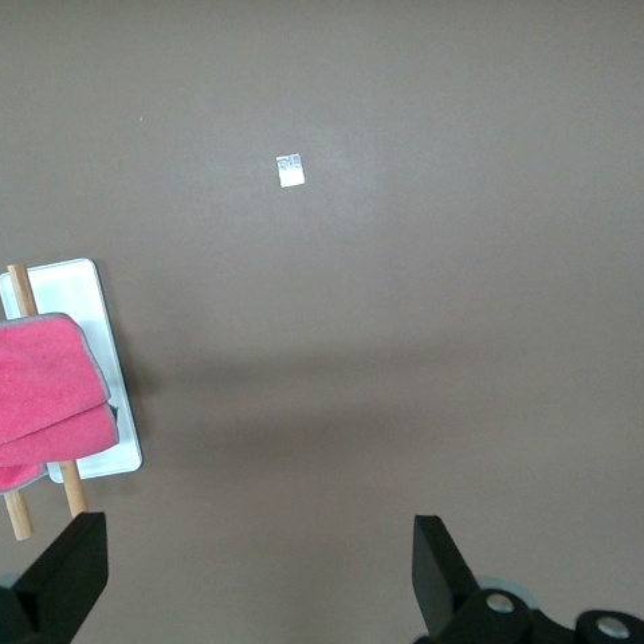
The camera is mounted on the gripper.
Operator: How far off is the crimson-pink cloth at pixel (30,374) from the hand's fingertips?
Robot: The gap between the jaw tips and the crimson-pink cloth is about 0.35 m.
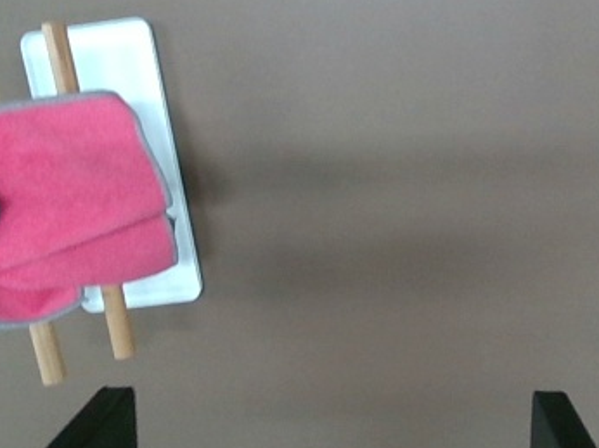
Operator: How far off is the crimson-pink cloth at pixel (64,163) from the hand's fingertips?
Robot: The gap between the jaw tips and the crimson-pink cloth is about 0.33 m.
